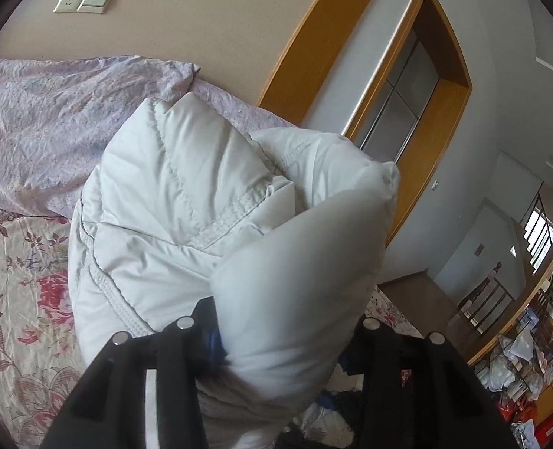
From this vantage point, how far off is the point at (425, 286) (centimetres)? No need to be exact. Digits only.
296

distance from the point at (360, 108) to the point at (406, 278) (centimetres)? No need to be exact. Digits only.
288

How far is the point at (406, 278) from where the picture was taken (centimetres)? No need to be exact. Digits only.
283

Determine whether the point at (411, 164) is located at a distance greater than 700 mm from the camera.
Yep

